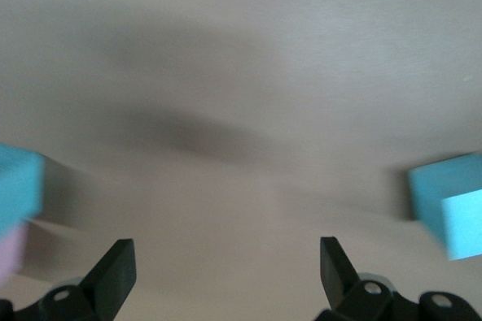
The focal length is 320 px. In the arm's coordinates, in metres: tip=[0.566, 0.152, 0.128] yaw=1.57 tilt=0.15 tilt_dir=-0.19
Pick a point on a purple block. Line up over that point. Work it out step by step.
Purple block: at (6, 256)
Going straight down, the gripper lands at: (240, 153)
Offset right in the picture ≈ -0.233 m
Offset up in the picture ≈ -0.103 m
Picture right, in the arm's axes = (cos(yaw), sin(yaw)) = (cos(1.57), sin(1.57)) = (0.001, 1.000)
Picture up, in the arm's axes = (-sin(yaw), cos(yaw)) = (-1.000, 0.001)
Move = offset right * picture right + offset up * picture up = -0.233 * (0.001, 1.000) + (-0.103) * (-1.000, 0.001) = (0.103, -0.233) m
New position = tip + move = (0.566, 0.152) + (0.103, -0.233) = (0.669, -0.081) m
Length of the move = sqrt(0.103^2 + (-0.233)^2) = 0.255 m
Already lined up (within 0.02 m)? 0.255 >= 0.02, so no
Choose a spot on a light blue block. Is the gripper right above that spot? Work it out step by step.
Light blue block: at (460, 193)
Going straight down, the gripper lands at: (240, 153)
Offset right in the picture ≈ 0.178 m
Offset up in the picture ≈ -0.017 m
Picture right, in the arm's axes = (cos(yaw), sin(yaw)) = (cos(1.57), sin(1.57)) = (0.001, 1.000)
Picture up, in the arm's axes = (-sin(yaw), cos(yaw)) = (-1.000, 0.001)
Move = offset right * picture right + offset up * picture up = 0.178 * (0.001, 1.000) + (-0.017) * (-1.000, 0.001) = (0.017, 0.178) m
New position = tip + move = (0.566, 0.152) + (0.017, 0.178) = (0.583, 0.330) m
Length of the move = sqrt(0.017^2 + 0.178^2) = 0.179 m
Lined up (within 0.02 m)? 0.179 >= 0.02, so no
